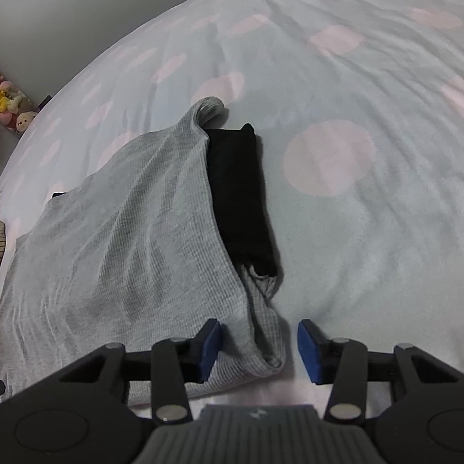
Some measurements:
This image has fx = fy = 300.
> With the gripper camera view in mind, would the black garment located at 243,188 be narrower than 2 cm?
No
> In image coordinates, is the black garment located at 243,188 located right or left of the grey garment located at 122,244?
Right
